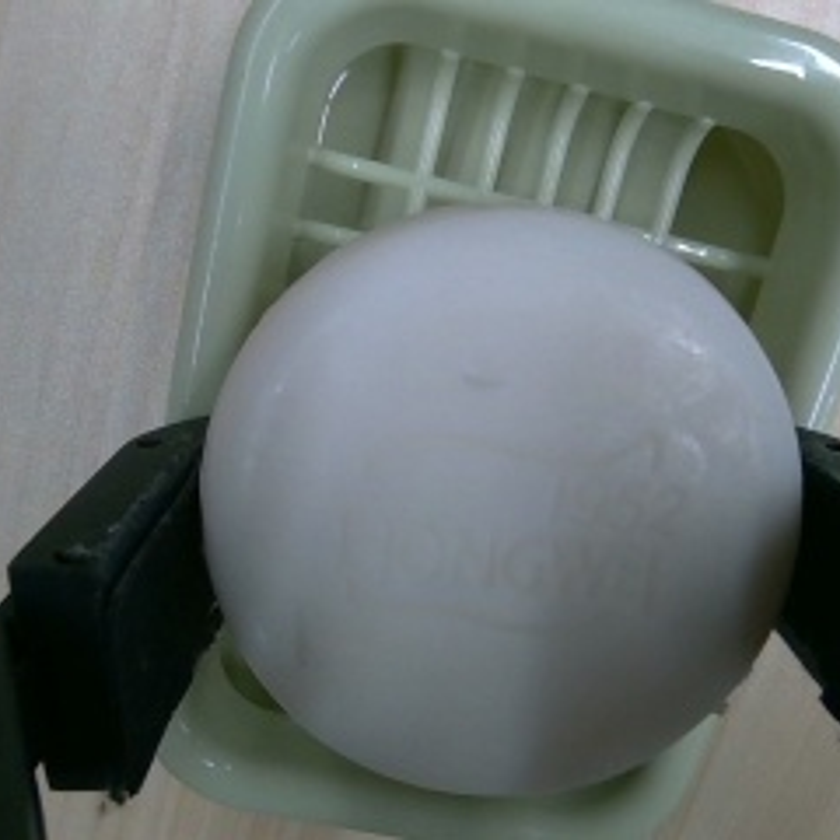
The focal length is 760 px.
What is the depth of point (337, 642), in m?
0.076
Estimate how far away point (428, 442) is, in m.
0.071
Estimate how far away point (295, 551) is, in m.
0.074
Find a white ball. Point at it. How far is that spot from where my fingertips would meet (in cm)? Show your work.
Where the fingertips would meet: pixel (485, 463), depth ≈ 11.2 cm
White ball: pixel (502, 481), depth ≈ 7.1 cm
Forward = object depth − fingertip depth = 7.1 − 11.2 = -4.1 cm
Right of the fingertips ≈ -0.2 cm
Down from the fingertips ≈ -0.1 cm
Total distance = √(forward² + right² + down²) = √((-4.1)² + (-0.2)² + (-0.1)²) = 4.1 cm
